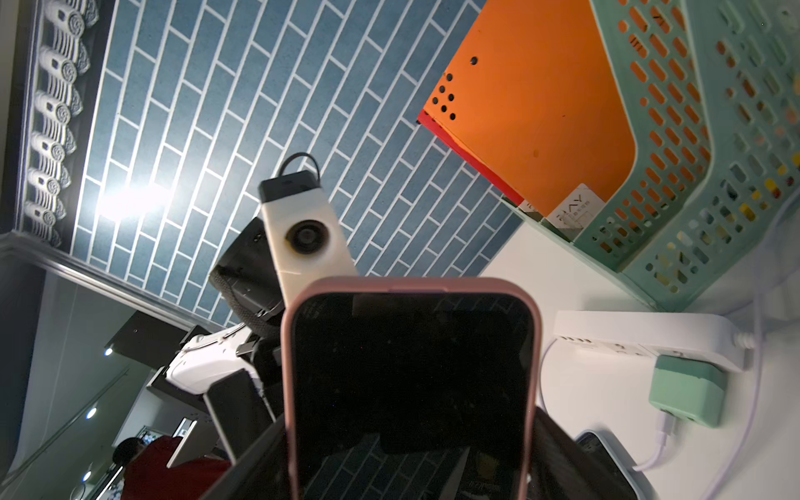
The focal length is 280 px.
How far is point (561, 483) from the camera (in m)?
0.069
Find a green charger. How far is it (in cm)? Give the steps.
Location: (690, 384)
Opposite edges: (681, 418), (694, 360)
Size in pixels = sqrt((694 - 681)^2 + (418 - 360)^2) = 59 px
Physical size ≈ 4.7 cm
Depth = focal length * physical size / size in pixels = 280 * 4.7 / 59 = 22.3 cm
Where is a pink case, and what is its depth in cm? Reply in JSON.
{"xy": [384, 285], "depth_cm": 7.2}
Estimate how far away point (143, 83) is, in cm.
51.1
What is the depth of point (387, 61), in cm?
52.3
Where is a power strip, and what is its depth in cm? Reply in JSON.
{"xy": [687, 336], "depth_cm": 23.4}
